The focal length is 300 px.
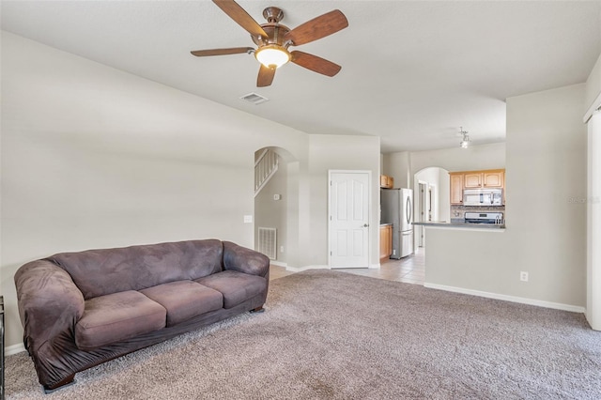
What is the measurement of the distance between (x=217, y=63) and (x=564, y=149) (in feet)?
13.4

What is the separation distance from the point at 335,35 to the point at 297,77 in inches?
34.9

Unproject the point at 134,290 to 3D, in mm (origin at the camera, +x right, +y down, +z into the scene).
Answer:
(-1600, 875, 2871)

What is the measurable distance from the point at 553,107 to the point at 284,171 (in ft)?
13.9

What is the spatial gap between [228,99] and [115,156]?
5.14 feet

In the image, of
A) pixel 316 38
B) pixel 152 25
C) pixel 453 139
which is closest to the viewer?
pixel 316 38

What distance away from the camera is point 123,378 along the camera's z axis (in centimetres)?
215

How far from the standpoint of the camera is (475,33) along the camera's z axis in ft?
7.94

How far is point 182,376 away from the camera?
218cm

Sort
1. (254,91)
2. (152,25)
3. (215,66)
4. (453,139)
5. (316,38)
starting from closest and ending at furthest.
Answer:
(316,38) → (152,25) → (215,66) → (254,91) → (453,139)

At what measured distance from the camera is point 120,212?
10.3 ft

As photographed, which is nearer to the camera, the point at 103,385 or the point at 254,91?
the point at 103,385

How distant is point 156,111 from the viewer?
3.48 m

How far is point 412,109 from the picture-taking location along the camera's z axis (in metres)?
4.37

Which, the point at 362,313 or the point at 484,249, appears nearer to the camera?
the point at 362,313

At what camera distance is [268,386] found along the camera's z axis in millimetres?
2061

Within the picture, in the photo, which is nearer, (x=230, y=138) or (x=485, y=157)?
(x=230, y=138)

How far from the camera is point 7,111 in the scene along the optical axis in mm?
2488

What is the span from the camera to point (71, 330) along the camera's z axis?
206cm

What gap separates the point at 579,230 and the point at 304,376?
11.8ft

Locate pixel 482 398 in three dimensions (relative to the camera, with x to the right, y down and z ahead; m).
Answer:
(1.18, 1.29, 1.93)

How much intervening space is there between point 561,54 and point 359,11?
2.11 m

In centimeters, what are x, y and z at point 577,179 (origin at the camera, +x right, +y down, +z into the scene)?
(323, -24, 346)
